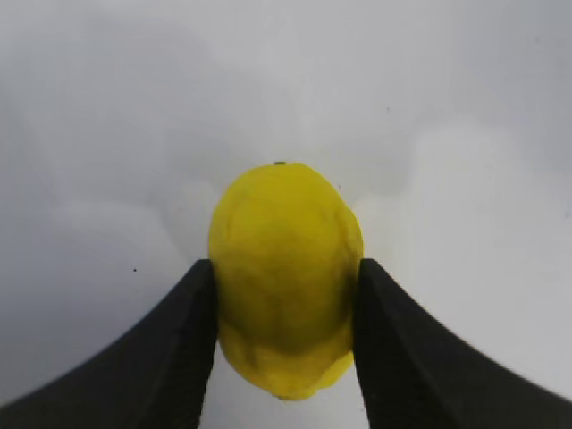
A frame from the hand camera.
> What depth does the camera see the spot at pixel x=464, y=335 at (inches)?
6.3 in
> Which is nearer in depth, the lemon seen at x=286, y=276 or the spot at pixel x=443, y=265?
the lemon seen at x=286, y=276
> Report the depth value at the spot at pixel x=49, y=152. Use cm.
17.5 cm
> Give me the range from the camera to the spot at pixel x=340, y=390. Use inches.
6.5 in
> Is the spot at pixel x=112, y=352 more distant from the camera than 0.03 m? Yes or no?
yes
